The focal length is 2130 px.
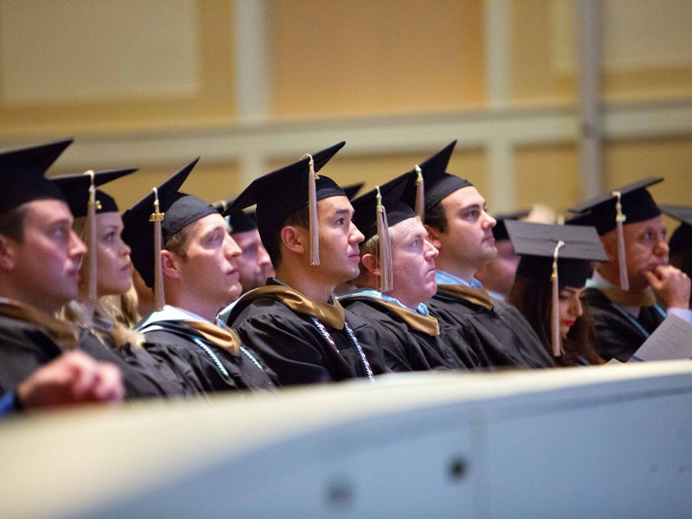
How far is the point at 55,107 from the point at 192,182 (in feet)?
4.34

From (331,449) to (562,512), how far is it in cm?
146

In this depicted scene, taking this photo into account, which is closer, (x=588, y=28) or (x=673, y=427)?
(x=673, y=427)

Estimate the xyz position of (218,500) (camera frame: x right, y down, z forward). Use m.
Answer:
(-0.17, 0.32, 2.80)

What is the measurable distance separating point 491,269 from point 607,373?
770 cm

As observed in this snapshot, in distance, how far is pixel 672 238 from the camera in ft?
37.5

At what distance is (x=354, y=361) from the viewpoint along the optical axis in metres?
7.42

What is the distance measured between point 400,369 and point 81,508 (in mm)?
5494

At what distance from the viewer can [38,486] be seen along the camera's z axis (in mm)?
2558

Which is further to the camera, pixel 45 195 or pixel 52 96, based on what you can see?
pixel 52 96

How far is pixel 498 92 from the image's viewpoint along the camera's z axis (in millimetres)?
17441

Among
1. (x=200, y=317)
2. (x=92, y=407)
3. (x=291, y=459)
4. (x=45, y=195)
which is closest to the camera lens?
(x=291, y=459)

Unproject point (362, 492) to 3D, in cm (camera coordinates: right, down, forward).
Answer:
(3, 36, 328)

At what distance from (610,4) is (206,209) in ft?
33.3

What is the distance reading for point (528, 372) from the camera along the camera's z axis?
473 centimetres

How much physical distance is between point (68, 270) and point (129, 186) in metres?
12.5

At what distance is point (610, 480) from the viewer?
15.9 ft

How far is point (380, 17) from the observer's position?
58.4ft

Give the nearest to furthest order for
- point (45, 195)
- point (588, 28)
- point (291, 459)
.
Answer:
point (291, 459) < point (45, 195) < point (588, 28)

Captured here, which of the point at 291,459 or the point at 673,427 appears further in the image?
the point at 673,427

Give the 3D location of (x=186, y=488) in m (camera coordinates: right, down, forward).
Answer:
(-0.20, 0.29, 2.70)

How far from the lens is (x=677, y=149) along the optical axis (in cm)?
1707

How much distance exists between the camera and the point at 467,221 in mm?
9033
